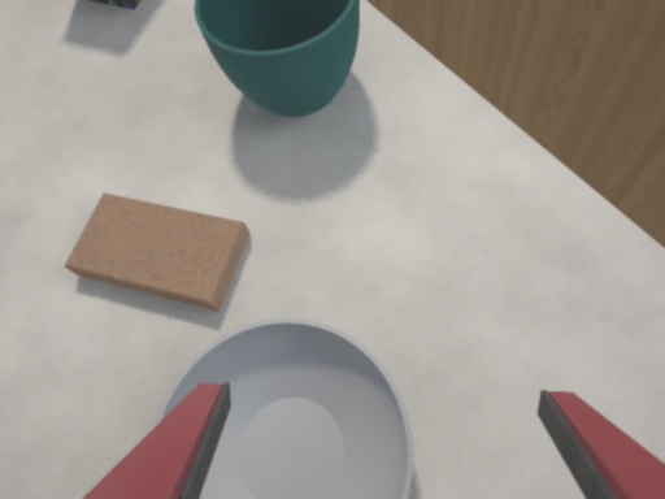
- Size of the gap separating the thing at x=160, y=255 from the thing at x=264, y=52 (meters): 0.055
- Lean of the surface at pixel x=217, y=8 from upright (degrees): 4
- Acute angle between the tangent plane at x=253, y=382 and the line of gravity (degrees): 57
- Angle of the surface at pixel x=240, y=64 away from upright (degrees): 2
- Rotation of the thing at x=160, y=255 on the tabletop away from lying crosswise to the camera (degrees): 16
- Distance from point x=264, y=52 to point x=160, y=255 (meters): 0.090
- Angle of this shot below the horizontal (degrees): 64
